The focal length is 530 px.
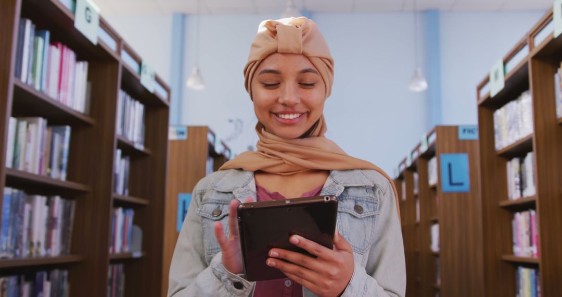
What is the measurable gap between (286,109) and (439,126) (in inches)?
165

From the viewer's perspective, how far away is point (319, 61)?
128cm

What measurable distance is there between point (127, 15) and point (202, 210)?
8.70 m

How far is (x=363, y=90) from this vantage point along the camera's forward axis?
8875mm

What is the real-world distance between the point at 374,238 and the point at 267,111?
0.40 metres

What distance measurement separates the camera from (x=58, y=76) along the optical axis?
2576mm

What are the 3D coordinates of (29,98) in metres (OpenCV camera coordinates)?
(-1.11, -0.22, 2.35)

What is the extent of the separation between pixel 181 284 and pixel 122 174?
2395 mm

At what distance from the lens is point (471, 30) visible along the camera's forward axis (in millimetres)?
8930

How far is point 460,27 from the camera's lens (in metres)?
8.95

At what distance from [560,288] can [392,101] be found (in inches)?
247

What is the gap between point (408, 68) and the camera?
888 centimetres

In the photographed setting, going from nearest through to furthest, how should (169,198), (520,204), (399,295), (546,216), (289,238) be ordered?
(289,238) → (399,295) → (546,216) → (520,204) → (169,198)

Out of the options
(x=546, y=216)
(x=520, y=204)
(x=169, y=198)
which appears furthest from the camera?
(x=169, y=198)

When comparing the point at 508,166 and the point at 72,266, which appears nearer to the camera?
the point at 72,266

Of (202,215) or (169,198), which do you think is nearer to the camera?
(202,215)

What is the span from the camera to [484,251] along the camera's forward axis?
3.52m

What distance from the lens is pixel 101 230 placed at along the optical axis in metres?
2.79

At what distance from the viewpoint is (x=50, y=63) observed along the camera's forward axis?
250 centimetres

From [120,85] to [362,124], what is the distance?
5822 mm

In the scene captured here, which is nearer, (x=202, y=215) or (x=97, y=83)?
(x=202, y=215)

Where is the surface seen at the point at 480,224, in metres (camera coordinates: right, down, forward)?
(1.87, 0.71, 4.98)

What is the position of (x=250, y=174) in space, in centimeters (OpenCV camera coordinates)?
(-8, 6, 132)
